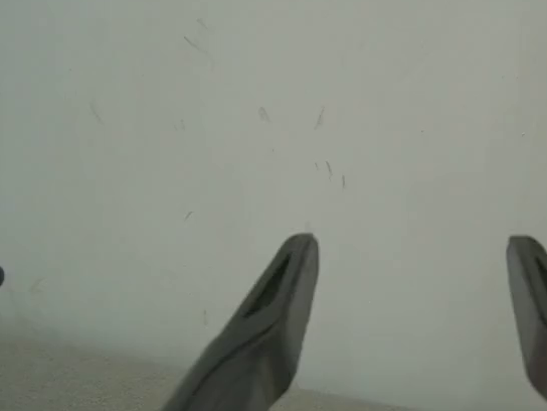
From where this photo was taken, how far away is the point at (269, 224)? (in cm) Maybe 60.7 cm.
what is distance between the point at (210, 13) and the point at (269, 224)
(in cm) It's about 24.2 cm.
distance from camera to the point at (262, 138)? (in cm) 58.3 cm.
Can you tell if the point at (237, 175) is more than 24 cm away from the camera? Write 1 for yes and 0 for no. 1
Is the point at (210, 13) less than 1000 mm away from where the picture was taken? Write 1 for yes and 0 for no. 1
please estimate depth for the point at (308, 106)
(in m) 0.555 m from the camera.
